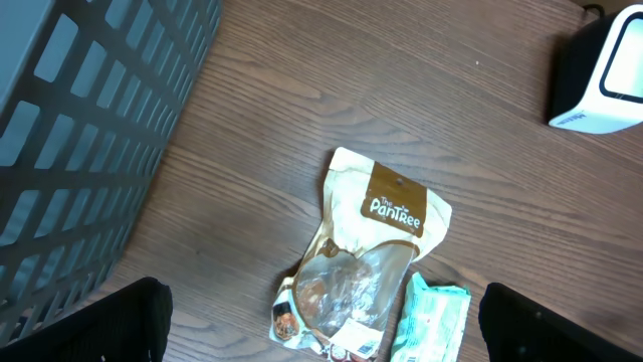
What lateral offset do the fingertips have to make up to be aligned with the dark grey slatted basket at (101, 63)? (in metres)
left: 0.113 m
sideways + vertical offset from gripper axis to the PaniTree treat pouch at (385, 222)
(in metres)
right: 0.063 m and down: 0.111 m
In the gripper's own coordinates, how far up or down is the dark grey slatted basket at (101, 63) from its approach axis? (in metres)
up: 0.054 m
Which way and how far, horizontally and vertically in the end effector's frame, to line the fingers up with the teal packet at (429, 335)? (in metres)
right: 0.117 m and down: 0.237 m
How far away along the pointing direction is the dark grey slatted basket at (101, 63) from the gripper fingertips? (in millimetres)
around 104 mm
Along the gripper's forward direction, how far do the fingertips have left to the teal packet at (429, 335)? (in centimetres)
around 17.7 cm
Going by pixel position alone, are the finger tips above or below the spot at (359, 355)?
above
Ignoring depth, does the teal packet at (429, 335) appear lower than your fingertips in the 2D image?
yes
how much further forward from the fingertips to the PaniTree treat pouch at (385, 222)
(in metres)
around 0.209 m
